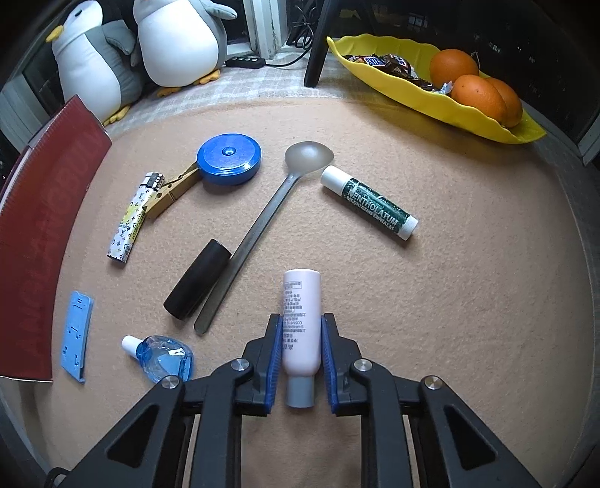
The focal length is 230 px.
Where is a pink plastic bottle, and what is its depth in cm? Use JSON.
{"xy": [300, 315], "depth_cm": 11.1}
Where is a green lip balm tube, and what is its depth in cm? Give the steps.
Pixel: (369, 202)
Opposite edges: (360, 212), (375, 190)
Size in pixels = √((375 - 360)² + (212 - 190)²) = 27 px
True size ≈ 1.7 cm
Distance from the camera = focal length · true size / size in pixels = 230 · 1.7 / 27 = 14.5 cm
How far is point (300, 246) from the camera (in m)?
0.14
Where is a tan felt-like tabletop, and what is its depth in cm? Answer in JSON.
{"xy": [468, 300], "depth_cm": 12.6}
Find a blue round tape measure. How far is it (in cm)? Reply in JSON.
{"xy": [228, 160], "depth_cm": 15.1}
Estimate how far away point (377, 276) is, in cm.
13.5
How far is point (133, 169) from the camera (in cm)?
18.1
